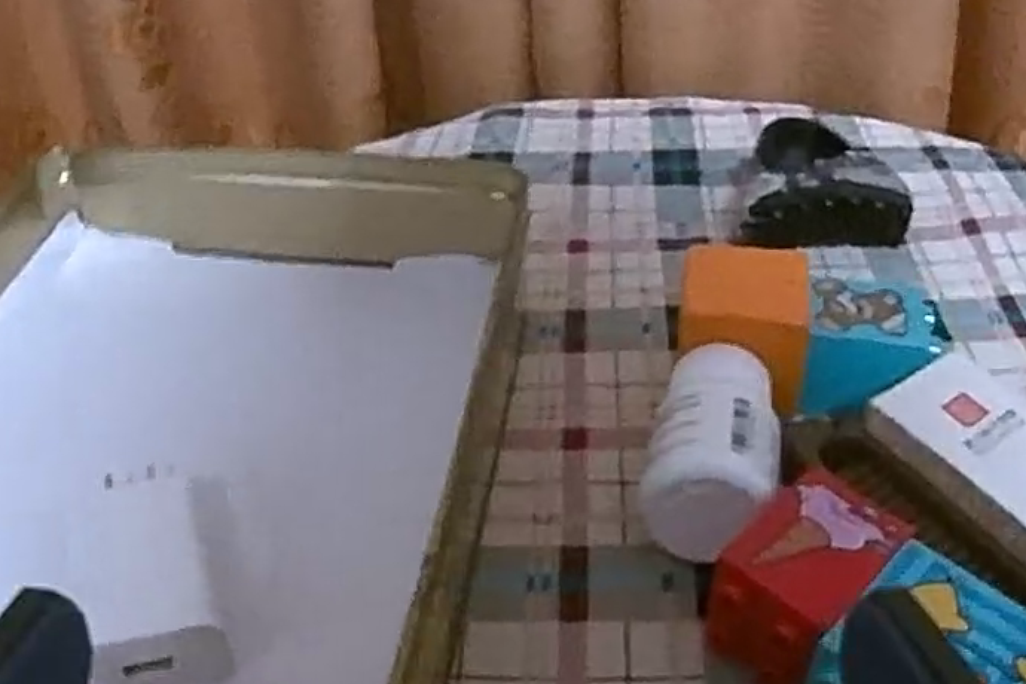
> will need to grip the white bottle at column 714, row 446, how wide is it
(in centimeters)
3.3
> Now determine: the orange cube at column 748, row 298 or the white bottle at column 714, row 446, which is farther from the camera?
orange cube
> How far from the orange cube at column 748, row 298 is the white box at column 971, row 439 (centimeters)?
7.6
